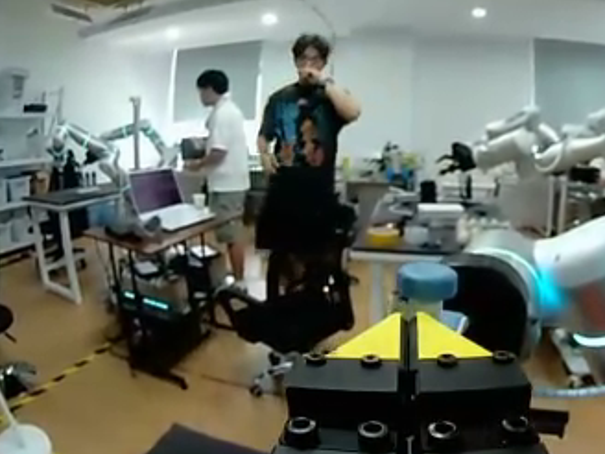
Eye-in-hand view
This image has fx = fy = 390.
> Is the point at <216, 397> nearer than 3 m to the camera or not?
yep
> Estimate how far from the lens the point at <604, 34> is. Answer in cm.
314.3 cm
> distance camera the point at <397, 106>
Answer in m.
4.551 m
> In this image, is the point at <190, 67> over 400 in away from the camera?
nope
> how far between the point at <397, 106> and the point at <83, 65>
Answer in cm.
417.7 cm
